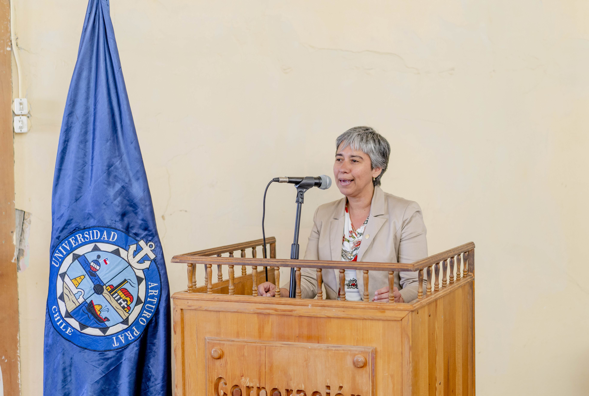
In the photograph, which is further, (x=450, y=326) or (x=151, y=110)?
(x=151, y=110)

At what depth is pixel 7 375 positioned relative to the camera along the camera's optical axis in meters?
2.94

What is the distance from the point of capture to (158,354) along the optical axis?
2.49 meters

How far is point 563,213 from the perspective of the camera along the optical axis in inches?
114

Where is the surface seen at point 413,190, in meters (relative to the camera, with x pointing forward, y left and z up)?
(3.03, -0.72, 0.04)

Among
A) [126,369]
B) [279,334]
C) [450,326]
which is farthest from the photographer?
[126,369]

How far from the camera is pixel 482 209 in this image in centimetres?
297

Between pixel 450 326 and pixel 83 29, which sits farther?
pixel 83 29

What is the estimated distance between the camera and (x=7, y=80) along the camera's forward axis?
286cm

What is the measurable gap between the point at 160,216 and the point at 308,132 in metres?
1.05

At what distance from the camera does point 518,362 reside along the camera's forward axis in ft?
9.68

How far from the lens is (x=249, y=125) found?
310cm

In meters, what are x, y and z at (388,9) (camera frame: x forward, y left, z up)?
(2.99, -0.56, 1.12)

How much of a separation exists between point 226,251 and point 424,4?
75.3 inches

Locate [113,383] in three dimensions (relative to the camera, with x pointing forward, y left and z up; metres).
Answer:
(2.48, 0.89, -0.91)

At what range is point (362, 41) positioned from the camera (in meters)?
3.01

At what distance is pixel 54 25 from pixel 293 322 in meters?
2.40

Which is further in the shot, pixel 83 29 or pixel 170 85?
pixel 170 85

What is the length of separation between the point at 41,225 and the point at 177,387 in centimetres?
172

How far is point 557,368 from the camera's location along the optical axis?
2912mm

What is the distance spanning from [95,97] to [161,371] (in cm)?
140

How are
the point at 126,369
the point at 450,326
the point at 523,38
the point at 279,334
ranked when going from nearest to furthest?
1. the point at 279,334
2. the point at 450,326
3. the point at 126,369
4. the point at 523,38

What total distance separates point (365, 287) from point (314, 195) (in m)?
1.54
